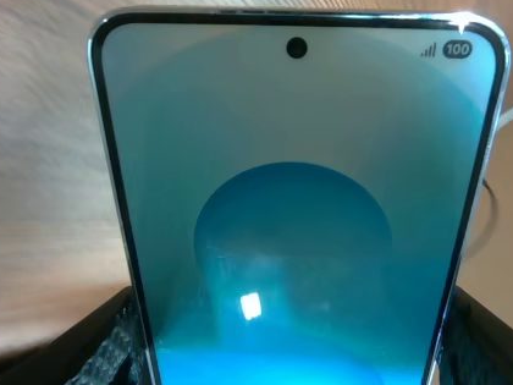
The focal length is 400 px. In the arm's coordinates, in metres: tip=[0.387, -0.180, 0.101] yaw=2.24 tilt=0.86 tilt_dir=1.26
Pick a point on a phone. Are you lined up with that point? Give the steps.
Phone: pixel (298, 122)
Spot straight below the gripper: (291, 306)
Gap right in the picture ≈ 0.015 m
Gap up in the picture ≈ 0.040 m
Picture right, in the arm's axes = (cos(yaw), sin(yaw)) = (cos(2.24), sin(2.24)) = (-0.620, 0.784)
Picture up, in the arm's axes = (-sin(yaw), cos(yaw)) = (-0.784, -0.620)
Move = gap right × picture right + gap up × picture up = 0.015 × (-0.620, 0.784) + 0.040 × (-0.784, -0.620) = (-0.041, -0.013) m
Goal = tip + move = (0.387, -0.180) + (-0.041, -0.013) = (0.346, -0.193) m
Length of the move = √((-0.041)² + (-0.013)²) = 0.043 m
Lined up (within 0.02 m)? 0.043 ≥ 0.02, so no
